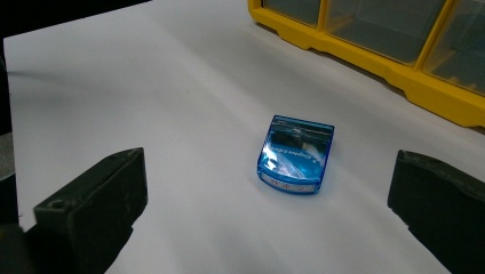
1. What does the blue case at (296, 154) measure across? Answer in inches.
1.9
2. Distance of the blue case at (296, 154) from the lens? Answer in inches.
7.1
